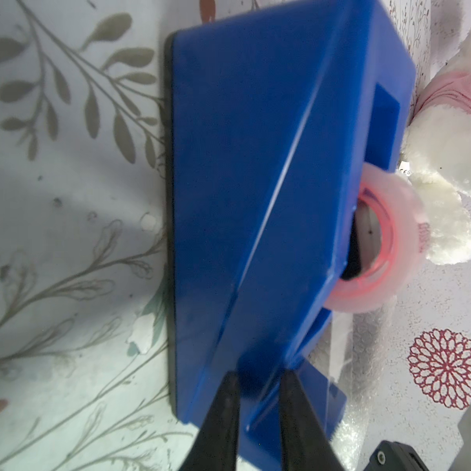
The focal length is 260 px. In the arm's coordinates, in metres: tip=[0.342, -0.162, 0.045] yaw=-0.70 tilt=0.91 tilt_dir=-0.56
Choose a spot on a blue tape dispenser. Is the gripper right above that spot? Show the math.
Blue tape dispenser: at (251, 183)
Where the gripper would land: (263, 381)
Offset right in the image: about 0.001 m
Offset up in the image: about 0.066 m
Image right, in the arm's axes = (cos(yaw), sin(yaw)) = (cos(-0.70), sin(-0.70)) = (0.765, -0.644)
Image up, in the arm's axes = (-sin(yaw), cos(yaw)) = (0.644, 0.765)
Move = offset right * image right + offset up * image up = 0.001 * (0.765, -0.644) + 0.066 * (0.644, 0.765) = (0.043, 0.050) m
Goal = tip + move = (0.342, -0.162) + (0.043, 0.050) = (0.385, -0.112) m
Length of the move = sqrt(0.043^2 + 0.050^2) = 0.066 m
Lined up (within 0.02 m)? 0.066 >= 0.02, so no
